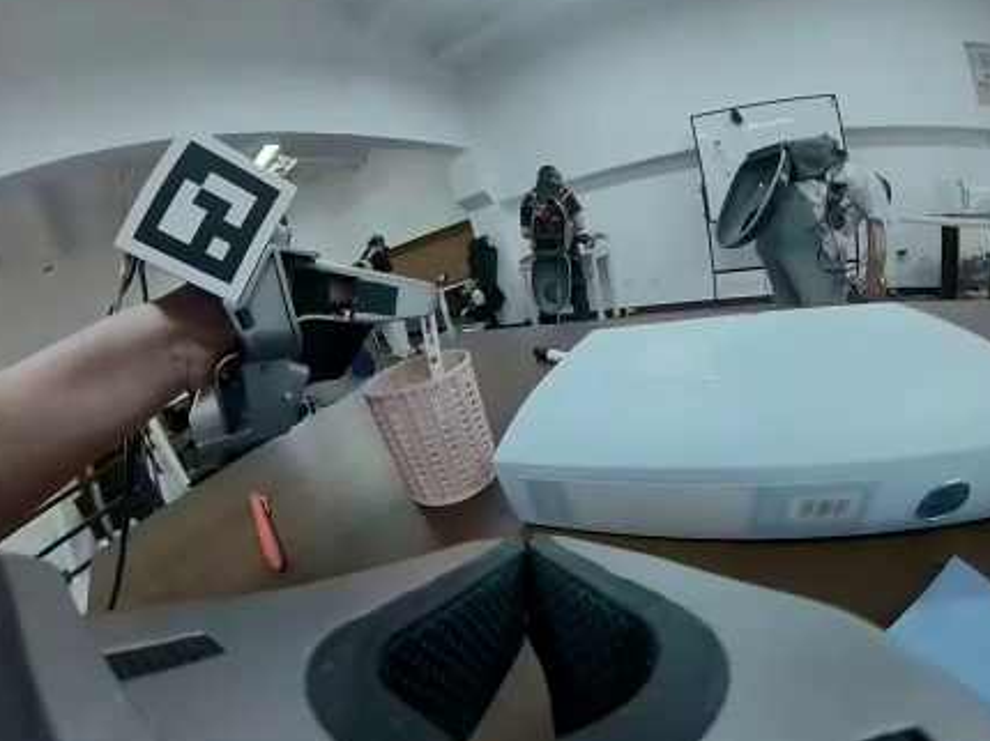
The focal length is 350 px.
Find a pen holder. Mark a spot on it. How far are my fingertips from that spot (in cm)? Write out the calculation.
Where the fingertips would meet: pixel (511, 528), depth ≈ 10.7 cm
Pen holder: pixel (431, 417), depth ≈ 23.2 cm
Ahead = object depth - fingertip depth = 23.2 - 10.7 = 12.5 cm
Right of the fingertips ≈ -6.3 cm
Down from the fingertips ≈ -1.7 cm
Straight-line distance = √(ahead² + right² + down²) = √(12.5² + (-6.3)² + (-1.7)²) = 14.1 cm
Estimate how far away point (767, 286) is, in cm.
272.1
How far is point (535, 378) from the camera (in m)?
0.450
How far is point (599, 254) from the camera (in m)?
3.171
